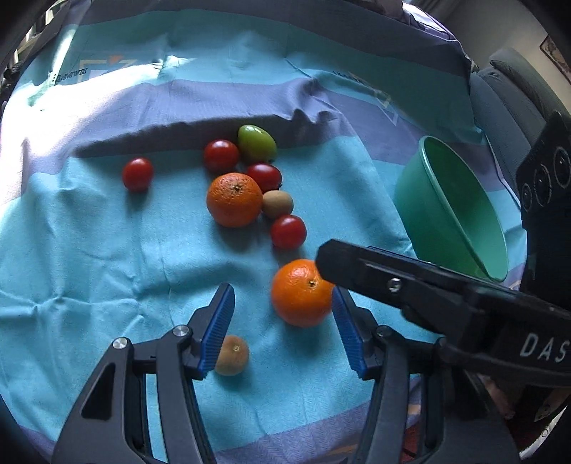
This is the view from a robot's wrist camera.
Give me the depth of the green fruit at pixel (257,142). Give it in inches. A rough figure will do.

Around 7 in

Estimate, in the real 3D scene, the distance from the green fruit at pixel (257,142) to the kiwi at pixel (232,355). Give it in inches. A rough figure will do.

Around 7 in

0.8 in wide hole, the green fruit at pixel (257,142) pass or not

No

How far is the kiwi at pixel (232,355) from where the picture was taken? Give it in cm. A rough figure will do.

Around 11 cm

